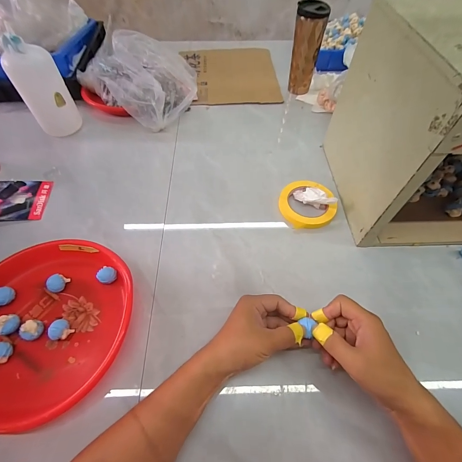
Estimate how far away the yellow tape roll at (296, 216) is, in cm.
52.1
